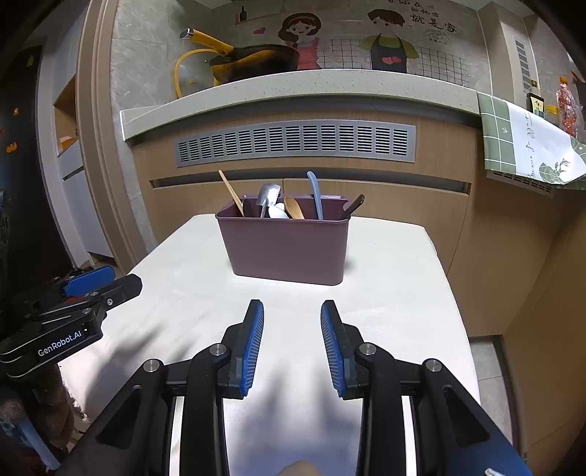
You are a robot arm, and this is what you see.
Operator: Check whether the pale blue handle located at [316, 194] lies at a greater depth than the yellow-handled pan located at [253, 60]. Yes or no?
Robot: No.
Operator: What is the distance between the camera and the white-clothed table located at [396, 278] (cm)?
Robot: The white-clothed table located at [396, 278] sits about 32 cm away.
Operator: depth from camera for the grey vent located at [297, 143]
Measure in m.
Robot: It's about 0.44 m away.
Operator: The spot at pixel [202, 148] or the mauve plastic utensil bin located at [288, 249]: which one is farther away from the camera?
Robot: The spot at pixel [202, 148] sits farther back.
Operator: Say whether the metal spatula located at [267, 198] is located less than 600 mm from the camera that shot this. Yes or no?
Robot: Yes.
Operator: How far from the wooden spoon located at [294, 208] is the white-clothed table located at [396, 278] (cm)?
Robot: Close to 19 cm.
